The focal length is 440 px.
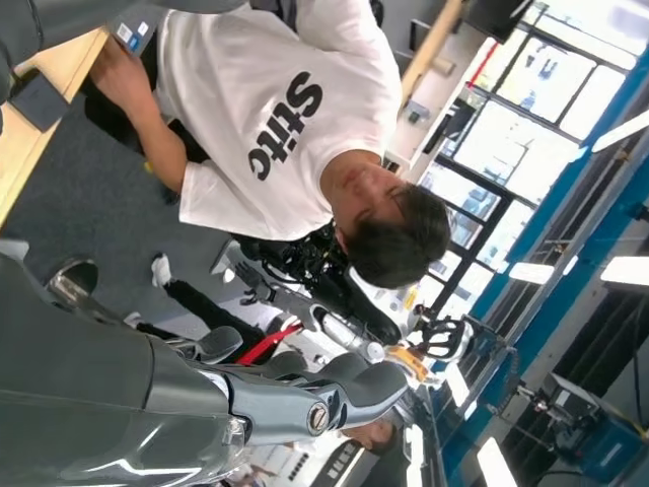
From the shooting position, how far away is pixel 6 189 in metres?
0.525

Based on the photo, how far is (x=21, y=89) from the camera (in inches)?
18.13

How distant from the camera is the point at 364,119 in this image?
2.991 ft

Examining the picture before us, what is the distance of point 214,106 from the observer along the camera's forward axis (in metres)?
0.929

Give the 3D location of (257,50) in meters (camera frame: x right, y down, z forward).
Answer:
(-0.140, -0.398, 0.893)

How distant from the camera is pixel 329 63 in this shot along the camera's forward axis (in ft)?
2.929

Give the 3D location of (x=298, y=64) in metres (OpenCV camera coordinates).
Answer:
(-0.054, -0.368, 0.898)

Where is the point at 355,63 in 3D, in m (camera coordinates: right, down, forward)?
(0.061, -0.362, 0.888)

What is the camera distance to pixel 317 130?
925 millimetres

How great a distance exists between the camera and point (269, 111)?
36.35 inches

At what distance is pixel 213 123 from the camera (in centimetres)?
94.1

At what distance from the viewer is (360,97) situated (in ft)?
2.962
